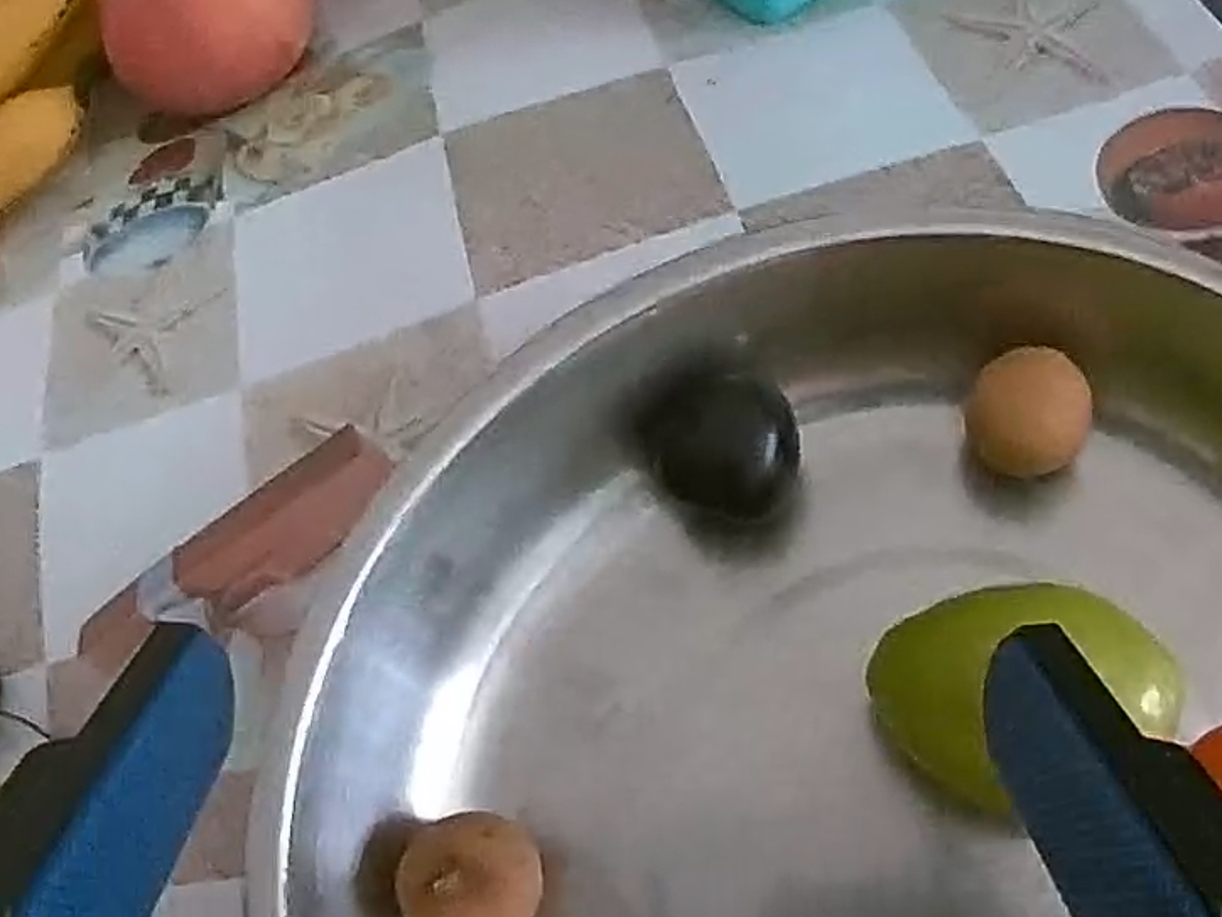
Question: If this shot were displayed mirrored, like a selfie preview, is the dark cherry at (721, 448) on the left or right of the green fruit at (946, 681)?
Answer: Right.

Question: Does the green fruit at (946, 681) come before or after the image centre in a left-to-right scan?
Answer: After.

